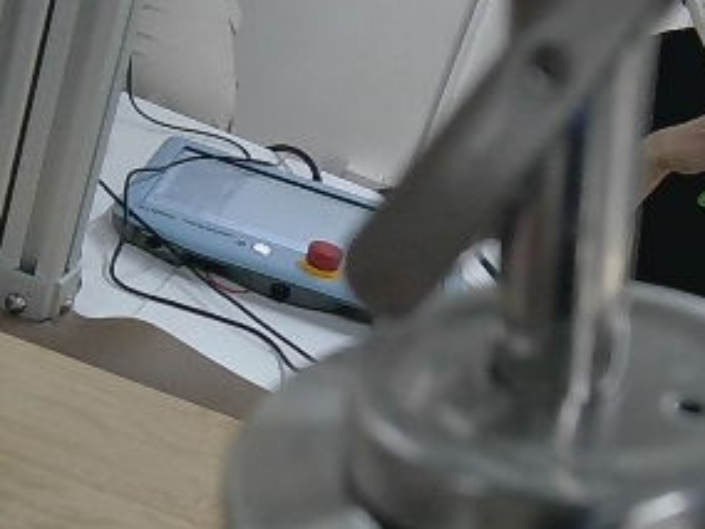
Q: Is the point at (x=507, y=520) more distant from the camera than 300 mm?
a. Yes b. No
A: b
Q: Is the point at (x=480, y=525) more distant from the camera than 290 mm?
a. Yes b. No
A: b
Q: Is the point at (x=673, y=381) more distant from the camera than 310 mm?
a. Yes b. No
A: b
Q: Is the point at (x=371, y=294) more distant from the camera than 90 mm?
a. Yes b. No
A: a
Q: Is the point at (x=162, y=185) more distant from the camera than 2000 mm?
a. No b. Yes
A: a
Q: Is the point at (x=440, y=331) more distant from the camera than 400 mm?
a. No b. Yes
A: a
